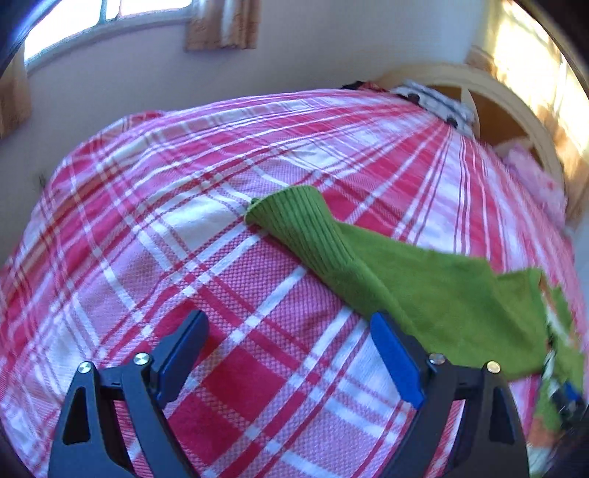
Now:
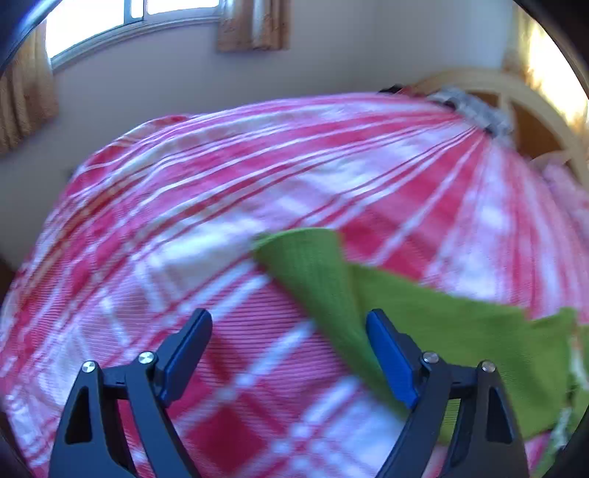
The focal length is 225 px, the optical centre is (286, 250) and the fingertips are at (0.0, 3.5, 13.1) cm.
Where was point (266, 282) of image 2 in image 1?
[261, 238]
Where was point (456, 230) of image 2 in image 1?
[419, 201]
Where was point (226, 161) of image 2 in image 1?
[212, 147]
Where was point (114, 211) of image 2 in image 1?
[107, 193]
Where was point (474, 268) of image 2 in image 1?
[435, 230]
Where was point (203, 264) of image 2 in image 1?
[204, 227]
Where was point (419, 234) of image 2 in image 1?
[387, 202]
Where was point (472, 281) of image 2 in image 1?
[437, 239]
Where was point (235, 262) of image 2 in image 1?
[231, 225]
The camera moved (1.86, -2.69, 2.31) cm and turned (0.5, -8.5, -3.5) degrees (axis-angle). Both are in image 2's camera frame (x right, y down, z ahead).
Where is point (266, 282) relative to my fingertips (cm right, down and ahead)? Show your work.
Match in image 1: (261, 238)
Lens distortion: small
With the camera's turn undone = (261, 238) rotated by (-0.5, 8.5, 3.5) degrees = (295, 240)
Shift in y = 240 − 282 = -42 px
Pixels from centre = 240 − 250 = -10 px
Depth = (focal length × move down − pixels from centre × move ahead) / shift = (225 × (-2.69) − (-10) × 2.31) / (-42) = (-605.25 − (-23.1)) / (-42) = -582.15 / (-42) = 13.9 cm
Right of the camera = (x − centre x) × depth / focal length = (266 − 286) × 13.9 / 225 = -1.2 cm
Down from the camera = (y − centre y) × depth / focal length = (282 − 250) × 13.9 / 225 = 2.0 cm
From the fingertips = (right, down, depth) − fingertips = (-1.2, 2.0, 13.9) − (0.0, 3.5, 13.1) = (-1.2, -1.5, 0.8) cm
Between the fingers? maybe
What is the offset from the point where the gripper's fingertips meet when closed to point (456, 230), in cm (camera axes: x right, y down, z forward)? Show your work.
Match in image 1: (419, 201)
Lens distortion: too large to triangulate
Depth ≈ 18.6 cm
Right of the camera ≈ 17.7 cm
Down from the camera ≈ -2.1 cm
From the fingertips = (right, down, depth) − fingertips = (17.7, -2.1, 18.6) − (0.0, 3.5, 13.1) = (17.7, -5.6, 5.5) cm
Between the fingers? no
